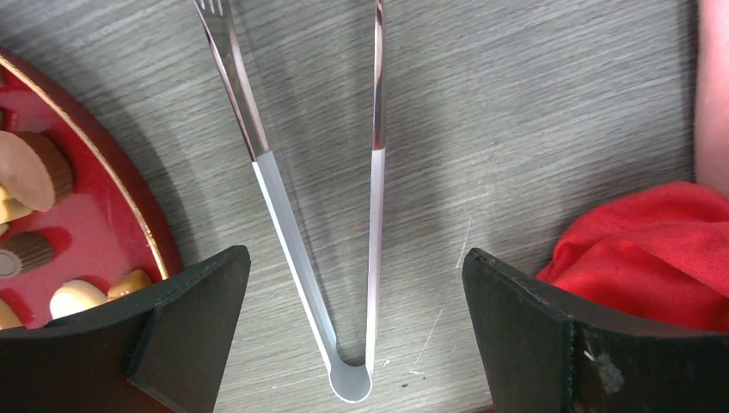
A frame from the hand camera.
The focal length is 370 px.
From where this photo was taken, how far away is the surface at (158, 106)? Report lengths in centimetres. 17.1 centimetres
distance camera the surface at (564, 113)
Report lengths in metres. 0.162 metres
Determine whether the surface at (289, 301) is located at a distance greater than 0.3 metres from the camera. no
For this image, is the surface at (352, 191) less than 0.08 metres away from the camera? no
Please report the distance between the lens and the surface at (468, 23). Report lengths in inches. 6.1 inches
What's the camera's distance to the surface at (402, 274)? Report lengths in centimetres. 19.0 centimetres
